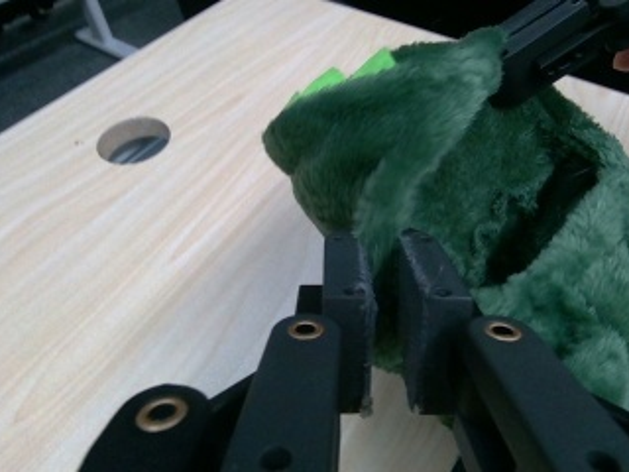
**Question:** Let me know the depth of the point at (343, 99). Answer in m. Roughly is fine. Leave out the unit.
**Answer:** 0.10

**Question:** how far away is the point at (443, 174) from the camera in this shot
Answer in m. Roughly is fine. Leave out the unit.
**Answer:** 0.14

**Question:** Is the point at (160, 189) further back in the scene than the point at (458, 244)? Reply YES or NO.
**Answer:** YES

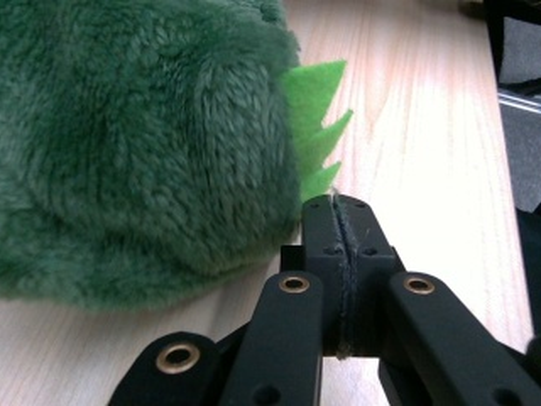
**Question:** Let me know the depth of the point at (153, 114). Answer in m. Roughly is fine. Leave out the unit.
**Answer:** 0.10

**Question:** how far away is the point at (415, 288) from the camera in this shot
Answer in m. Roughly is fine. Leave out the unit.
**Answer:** 0.07

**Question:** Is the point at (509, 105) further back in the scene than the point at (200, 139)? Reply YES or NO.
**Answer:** YES

